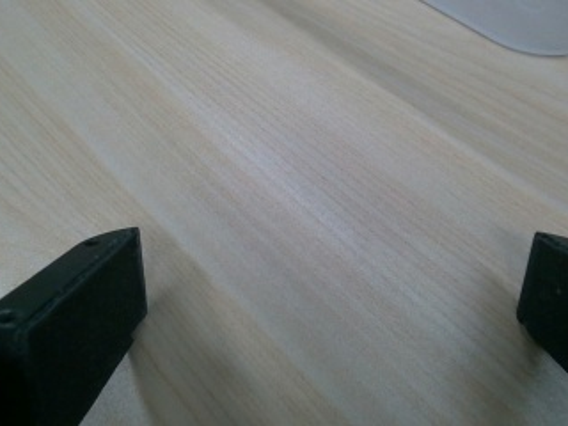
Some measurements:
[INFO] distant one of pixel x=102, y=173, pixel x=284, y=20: pixel x=284, y=20
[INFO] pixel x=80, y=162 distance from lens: 0.117 m
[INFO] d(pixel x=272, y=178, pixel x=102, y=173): 0.051 m
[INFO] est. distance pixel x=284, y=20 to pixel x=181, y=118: 0.058 m
